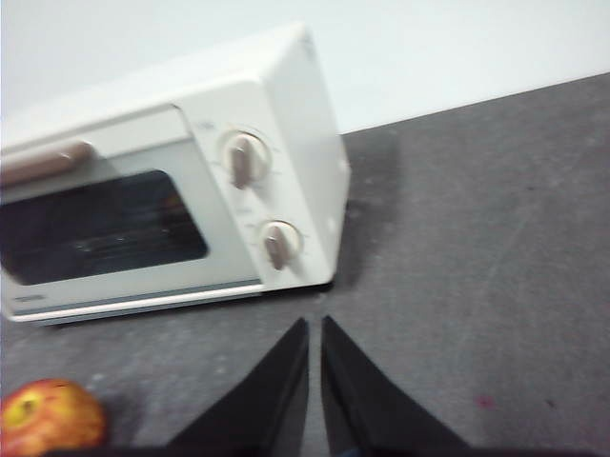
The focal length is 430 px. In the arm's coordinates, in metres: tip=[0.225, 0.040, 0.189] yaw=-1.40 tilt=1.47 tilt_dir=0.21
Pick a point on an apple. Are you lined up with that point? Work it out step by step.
Apple: pixel (50, 417)
Spot straight below the gripper: below the image
Gap right in the image ~ -0.215 m
Gap up in the image ~ 0.099 m
Image right, in the arm's axes = (cos(yaw), sin(yaw)) = (cos(-1.40), sin(-1.40)) = (0.170, -0.985)
Image up, in the arm's axes = (-sin(yaw), cos(yaw)) = (0.985, 0.170)
Move = gap right * image right + gap up * image up = -0.215 * (0.170, -0.985) + 0.099 * (0.985, 0.170) = (0.061, 0.229) m
New position = tip + move = (0.225, 0.040) + (0.061, 0.229) = (0.286, 0.269) m
Distance to move = sqrt(0.061**2 + 0.229**2) = 0.237 m
Lined up (within 0.02 m)? 0.237 >= 0.02, so no
